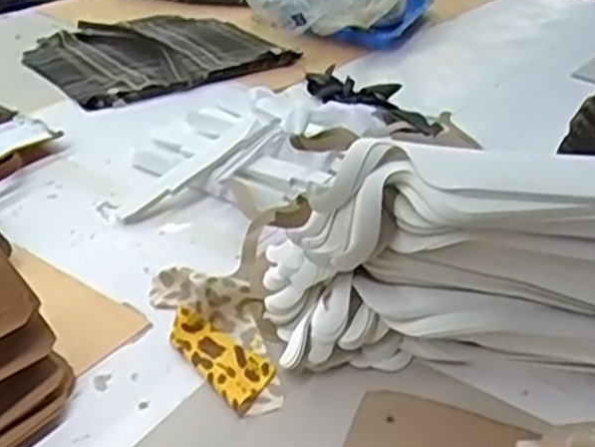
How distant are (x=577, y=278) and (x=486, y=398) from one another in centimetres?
11.5

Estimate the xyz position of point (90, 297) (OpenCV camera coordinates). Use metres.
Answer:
(-0.182, 0.065, 0.678)

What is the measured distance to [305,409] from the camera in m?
0.58

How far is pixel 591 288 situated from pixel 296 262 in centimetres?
23.0

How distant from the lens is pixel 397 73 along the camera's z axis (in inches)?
52.17

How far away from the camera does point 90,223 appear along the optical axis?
77.1cm

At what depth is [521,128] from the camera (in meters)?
1.37

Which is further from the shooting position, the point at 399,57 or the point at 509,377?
the point at 399,57

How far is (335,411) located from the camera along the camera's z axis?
0.58 metres

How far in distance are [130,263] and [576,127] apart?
475 mm

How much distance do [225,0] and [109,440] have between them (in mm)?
948

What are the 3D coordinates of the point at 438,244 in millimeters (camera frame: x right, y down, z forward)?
(106, 16, 575)

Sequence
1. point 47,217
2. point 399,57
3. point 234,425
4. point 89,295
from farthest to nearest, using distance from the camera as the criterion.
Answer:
point 399,57 → point 47,217 → point 89,295 → point 234,425

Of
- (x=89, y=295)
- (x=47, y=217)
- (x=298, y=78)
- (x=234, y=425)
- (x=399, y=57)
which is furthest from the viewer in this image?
(x=399, y=57)

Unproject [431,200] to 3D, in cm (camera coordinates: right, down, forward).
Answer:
(9.7, -1.7, 54.9)

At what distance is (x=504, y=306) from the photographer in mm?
592

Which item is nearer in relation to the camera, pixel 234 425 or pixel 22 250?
pixel 234 425

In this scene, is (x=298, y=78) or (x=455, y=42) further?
(x=455, y=42)

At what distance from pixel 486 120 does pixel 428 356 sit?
0.88m

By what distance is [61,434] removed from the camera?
1.824 ft

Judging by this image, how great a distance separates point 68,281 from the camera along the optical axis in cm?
69.4

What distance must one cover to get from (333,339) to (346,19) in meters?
0.71

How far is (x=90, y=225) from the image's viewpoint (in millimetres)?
767
